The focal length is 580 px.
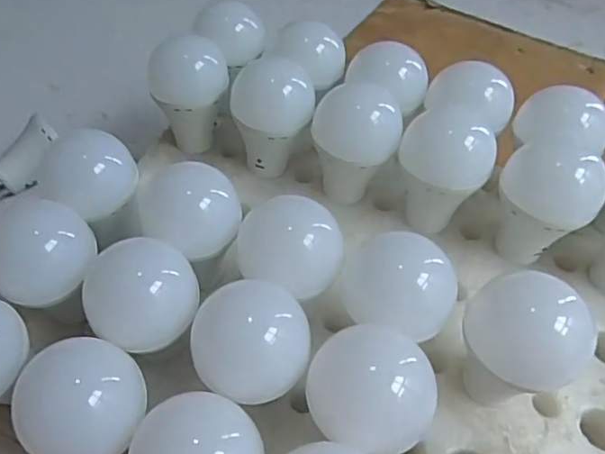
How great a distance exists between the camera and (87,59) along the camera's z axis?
0.73 meters

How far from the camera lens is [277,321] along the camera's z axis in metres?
0.32

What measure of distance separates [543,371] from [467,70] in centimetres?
25.2

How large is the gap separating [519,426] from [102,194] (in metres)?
0.30

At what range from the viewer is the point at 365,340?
1.024ft

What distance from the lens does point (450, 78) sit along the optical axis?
0.47m

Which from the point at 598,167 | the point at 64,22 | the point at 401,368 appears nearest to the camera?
the point at 401,368

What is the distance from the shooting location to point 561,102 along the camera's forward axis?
0.46 m

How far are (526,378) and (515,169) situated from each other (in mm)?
156

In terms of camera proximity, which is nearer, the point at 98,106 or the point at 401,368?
the point at 401,368

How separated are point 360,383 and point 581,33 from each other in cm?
70.2

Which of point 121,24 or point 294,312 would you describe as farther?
point 121,24

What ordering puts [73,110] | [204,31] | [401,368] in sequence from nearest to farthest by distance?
[401,368] < [204,31] < [73,110]

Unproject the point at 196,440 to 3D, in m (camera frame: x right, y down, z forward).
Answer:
(-0.051, 0.102, 0.275)

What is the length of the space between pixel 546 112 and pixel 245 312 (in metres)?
0.29

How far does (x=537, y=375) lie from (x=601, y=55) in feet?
2.01

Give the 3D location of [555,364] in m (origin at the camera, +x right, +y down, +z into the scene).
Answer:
(0.134, 0.073, 0.323)

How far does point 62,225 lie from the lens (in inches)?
13.78

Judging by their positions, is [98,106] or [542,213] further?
[98,106]

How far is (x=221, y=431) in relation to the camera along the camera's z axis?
0.28m

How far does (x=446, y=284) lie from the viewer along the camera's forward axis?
1.129 ft

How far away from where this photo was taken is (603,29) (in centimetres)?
82.6

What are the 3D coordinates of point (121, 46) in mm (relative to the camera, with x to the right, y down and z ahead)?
(-241, -241, 756)
